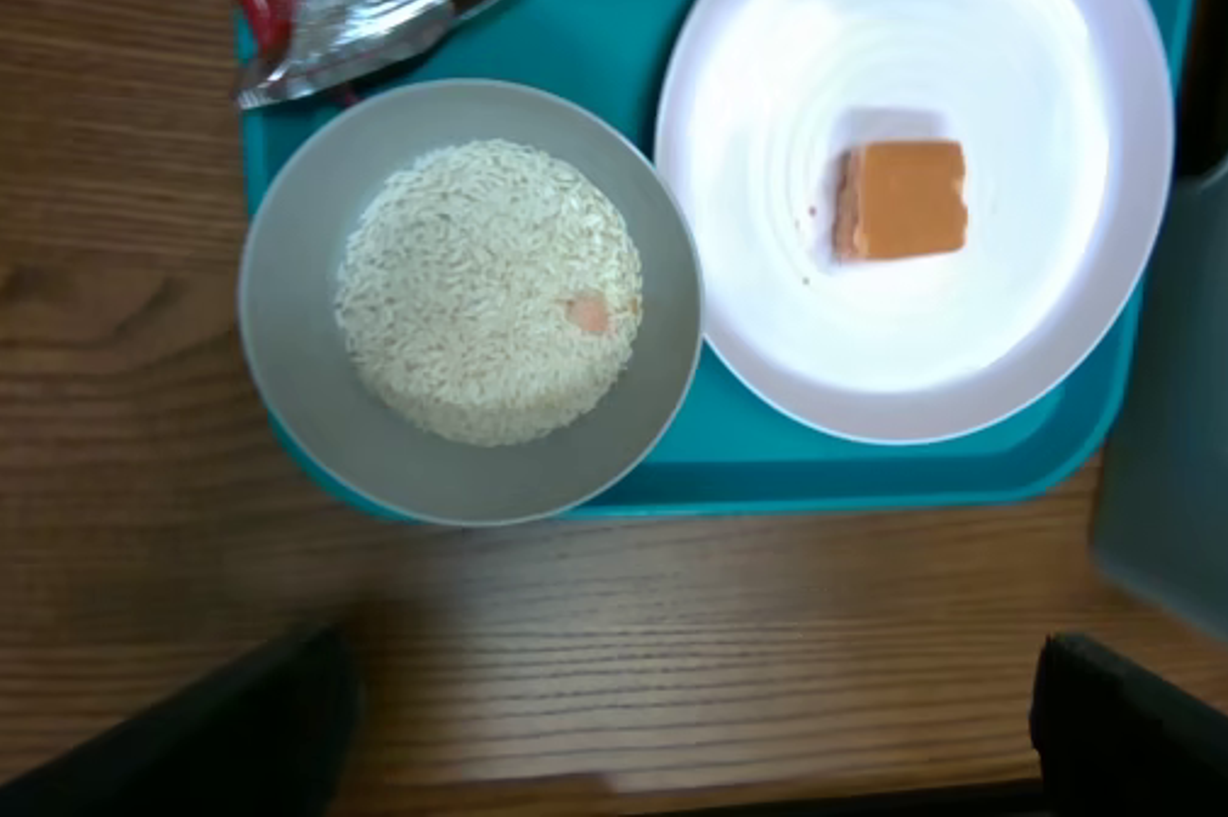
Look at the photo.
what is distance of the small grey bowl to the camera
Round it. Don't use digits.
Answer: twenty-three centimetres
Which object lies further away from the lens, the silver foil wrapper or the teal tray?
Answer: the teal tray
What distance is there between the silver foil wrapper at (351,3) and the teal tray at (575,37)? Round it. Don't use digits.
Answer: seven centimetres
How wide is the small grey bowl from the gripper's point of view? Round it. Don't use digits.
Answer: twelve centimetres
